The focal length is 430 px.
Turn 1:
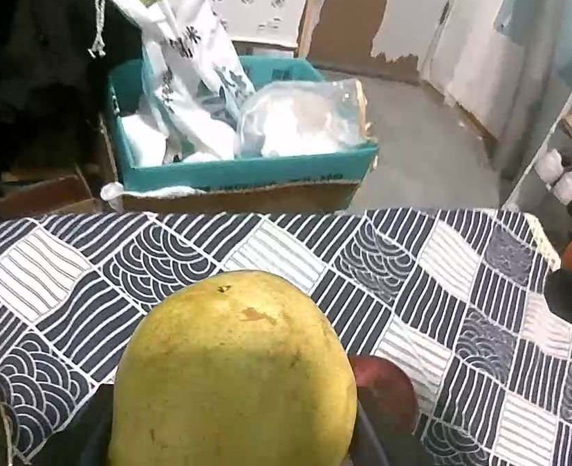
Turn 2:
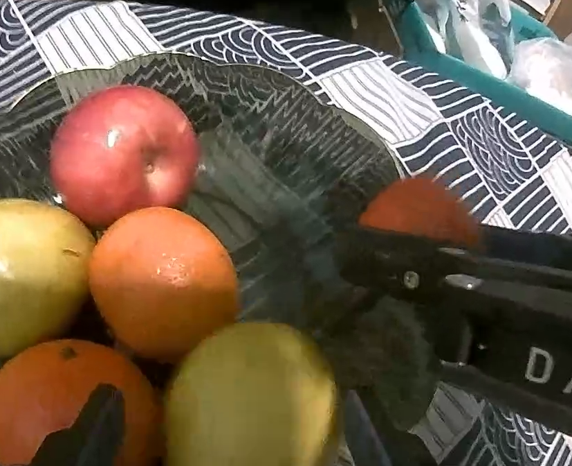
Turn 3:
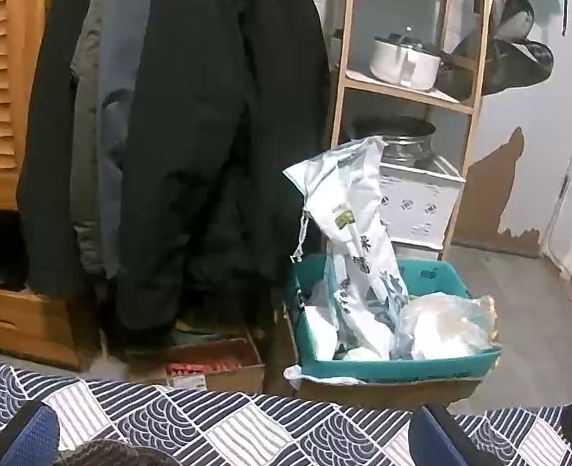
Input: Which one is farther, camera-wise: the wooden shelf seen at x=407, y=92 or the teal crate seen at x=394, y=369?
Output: the wooden shelf
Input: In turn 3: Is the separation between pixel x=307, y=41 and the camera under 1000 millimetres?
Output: yep
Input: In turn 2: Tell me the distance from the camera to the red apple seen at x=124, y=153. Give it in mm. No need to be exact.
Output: 168 millimetres
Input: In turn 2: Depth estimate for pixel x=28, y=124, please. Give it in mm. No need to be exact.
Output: 193 millimetres
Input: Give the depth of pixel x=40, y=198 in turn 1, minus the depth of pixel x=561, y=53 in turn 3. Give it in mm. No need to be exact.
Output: -731 millimetres
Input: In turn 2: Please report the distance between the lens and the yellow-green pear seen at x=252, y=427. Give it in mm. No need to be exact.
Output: 104 millimetres
